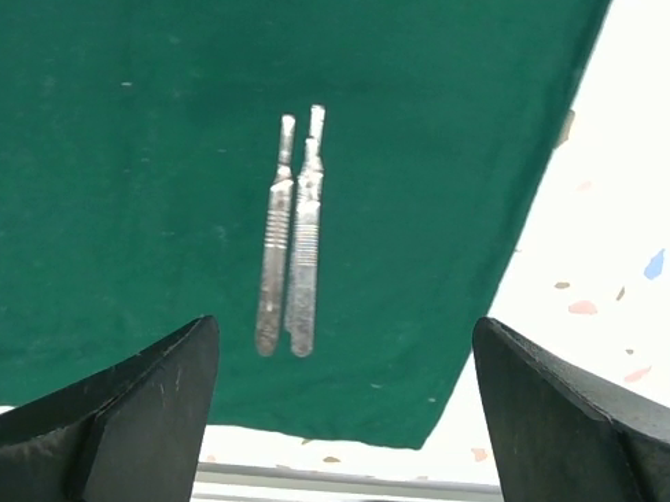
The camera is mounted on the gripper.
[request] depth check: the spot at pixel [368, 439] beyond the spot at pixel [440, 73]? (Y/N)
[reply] Y
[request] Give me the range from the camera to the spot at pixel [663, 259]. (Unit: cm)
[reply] approximately 28.6 cm
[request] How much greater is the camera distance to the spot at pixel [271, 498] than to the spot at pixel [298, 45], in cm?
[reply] approximately 15.3 cm
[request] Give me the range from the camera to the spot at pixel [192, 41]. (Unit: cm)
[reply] approximately 21.9 cm
